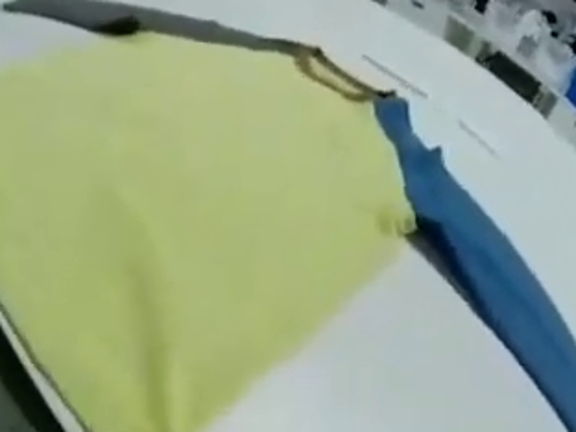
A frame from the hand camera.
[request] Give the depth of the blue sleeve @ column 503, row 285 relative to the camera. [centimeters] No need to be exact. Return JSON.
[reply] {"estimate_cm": 29}
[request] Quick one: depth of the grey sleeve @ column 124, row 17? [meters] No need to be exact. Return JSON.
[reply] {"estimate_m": 0.45}
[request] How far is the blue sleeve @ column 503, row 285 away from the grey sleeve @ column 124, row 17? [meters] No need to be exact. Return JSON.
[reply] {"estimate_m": 0.53}
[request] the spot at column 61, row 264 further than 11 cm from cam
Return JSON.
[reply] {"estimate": true}
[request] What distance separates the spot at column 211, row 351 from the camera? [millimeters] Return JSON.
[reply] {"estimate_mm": 175}
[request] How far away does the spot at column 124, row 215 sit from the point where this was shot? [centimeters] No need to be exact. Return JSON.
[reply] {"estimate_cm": 22}
